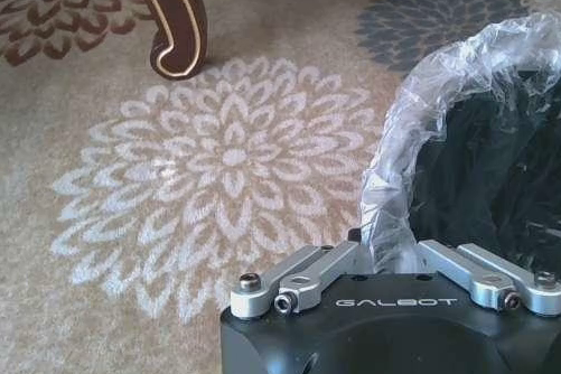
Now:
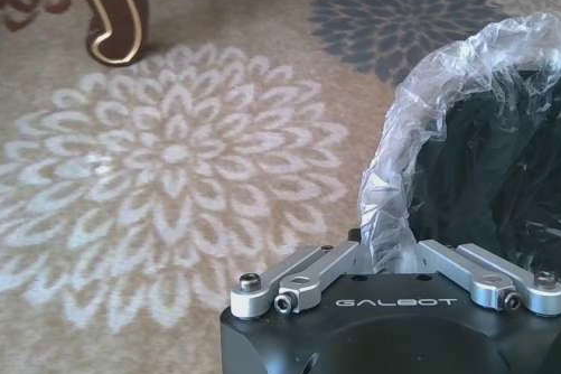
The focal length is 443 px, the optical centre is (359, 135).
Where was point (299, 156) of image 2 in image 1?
[352, 158]
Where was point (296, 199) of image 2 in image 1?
[351, 199]
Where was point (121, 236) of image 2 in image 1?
[187, 233]
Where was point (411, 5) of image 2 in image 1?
[453, 15]
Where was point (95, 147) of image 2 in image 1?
[160, 152]
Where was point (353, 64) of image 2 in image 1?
[399, 72]
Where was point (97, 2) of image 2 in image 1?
[163, 20]
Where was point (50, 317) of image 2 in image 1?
[125, 307]
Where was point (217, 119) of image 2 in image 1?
[272, 125]
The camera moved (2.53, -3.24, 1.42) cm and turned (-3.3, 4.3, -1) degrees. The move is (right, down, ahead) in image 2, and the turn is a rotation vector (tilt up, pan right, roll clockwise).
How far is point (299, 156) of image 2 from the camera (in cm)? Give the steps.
Match in image 1: (352, 158)
Lens distortion: small
With the camera's turn undone = (352, 158) rotated by (3.3, -4.3, 1) degrees = (318, 132)
Disparity in y = 132 - 156 = -24 px
Pixels from centre = 132 - 135 = -3 px
Depth = (focal length * move down - pixels from centre * move ahead) / disparity = (443 * (-3.24) - (-3) * 1.42) / (-24) = (-1435.32 - (-4.26)) / (-24) = -1431.06 / (-24) = 59.6 cm
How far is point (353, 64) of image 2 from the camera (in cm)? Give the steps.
Match in image 1: (399, 72)
Lens distortion: small
With the camera's turn undone = (399, 72) rotated by (3.3, -4.3, 1) degrees = (367, 46)
Disparity in y = 46 - 64 = -18 px
Pixels from centre = 46 - 135 = -89 px
Depth = (focal length * move down - pixels from centre * move ahead) / disparity = (443 * (-3.24) - (-89) * 1.42) / (-18) = (-1435.32 - (-126.38)) / (-18) = -1308.94 / (-18) = 72.7 cm
